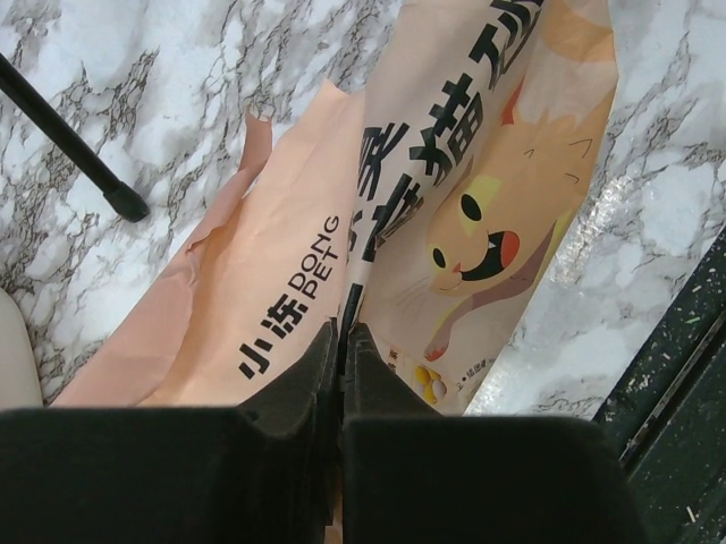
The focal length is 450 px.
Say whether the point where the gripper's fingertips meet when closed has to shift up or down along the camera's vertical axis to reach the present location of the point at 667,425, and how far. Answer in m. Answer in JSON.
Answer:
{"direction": "down", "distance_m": 0.072}

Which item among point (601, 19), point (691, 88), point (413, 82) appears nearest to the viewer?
point (413, 82)

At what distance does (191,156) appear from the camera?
0.304m

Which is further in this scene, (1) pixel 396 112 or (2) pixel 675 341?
(2) pixel 675 341

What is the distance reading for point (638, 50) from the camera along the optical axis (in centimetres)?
27.1

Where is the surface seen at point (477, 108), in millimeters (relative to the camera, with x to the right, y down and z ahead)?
(37, -56, 146)

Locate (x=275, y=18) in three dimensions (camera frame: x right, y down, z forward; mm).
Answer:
(-62, -175, 298)

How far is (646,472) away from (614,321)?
9.5 cm

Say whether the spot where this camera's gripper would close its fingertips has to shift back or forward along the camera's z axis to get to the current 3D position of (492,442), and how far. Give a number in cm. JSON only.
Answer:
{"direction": "back", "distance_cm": 11.6}

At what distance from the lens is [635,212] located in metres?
0.270

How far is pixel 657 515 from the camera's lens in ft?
0.879

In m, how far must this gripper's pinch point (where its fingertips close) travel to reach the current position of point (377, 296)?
0.019

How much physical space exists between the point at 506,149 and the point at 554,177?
0.098 ft

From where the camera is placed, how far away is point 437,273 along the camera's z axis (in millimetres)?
177

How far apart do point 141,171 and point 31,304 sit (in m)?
0.126

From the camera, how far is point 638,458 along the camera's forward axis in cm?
27.2

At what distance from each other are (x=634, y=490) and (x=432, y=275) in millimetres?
212

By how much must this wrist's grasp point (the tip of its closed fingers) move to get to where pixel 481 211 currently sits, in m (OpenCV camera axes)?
(0.053, -0.045, 0.029)

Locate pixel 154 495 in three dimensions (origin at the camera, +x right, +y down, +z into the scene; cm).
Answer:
(-1.5, 1.5, 3.0)

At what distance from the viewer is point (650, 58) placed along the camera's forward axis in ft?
0.886

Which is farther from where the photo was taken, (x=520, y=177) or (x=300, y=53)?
(x=300, y=53)

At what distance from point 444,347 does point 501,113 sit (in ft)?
0.323

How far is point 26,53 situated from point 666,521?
0.533 metres

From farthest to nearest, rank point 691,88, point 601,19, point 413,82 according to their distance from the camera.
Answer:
point 691,88
point 601,19
point 413,82

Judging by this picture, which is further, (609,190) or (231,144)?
(231,144)

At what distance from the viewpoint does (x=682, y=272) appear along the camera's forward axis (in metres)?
0.267

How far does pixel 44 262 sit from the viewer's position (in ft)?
1.036
